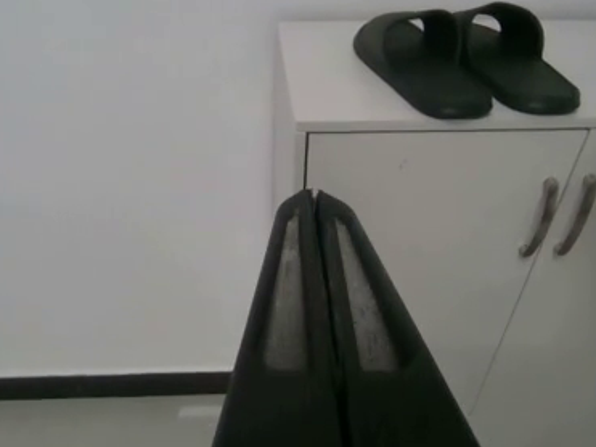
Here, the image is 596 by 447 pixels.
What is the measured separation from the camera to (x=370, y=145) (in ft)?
1.457

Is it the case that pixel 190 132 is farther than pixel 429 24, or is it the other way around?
pixel 190 132

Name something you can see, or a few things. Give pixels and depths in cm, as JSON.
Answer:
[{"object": "door handle", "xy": [545, 217], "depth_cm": 51.1}]

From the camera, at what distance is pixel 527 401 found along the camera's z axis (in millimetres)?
726

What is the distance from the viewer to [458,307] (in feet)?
1.933

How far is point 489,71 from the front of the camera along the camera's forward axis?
49.4 cm

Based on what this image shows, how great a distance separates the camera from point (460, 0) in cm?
67.6

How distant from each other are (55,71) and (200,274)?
0.385 meters

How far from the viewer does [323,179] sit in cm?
45.5

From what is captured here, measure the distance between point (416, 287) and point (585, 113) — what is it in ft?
0.740

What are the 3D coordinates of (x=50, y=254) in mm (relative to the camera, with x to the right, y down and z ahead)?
(-402, 51, 819)

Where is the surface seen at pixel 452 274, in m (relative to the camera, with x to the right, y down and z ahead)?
(0.159, 0.053, 0.553)

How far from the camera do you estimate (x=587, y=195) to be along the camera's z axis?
0.503m

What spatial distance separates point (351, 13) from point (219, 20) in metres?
0.167

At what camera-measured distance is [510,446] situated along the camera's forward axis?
812mm

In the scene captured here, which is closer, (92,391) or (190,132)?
(190,132)

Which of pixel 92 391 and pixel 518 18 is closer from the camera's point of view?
pixel 518 18

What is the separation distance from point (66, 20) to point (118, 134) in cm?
15.8
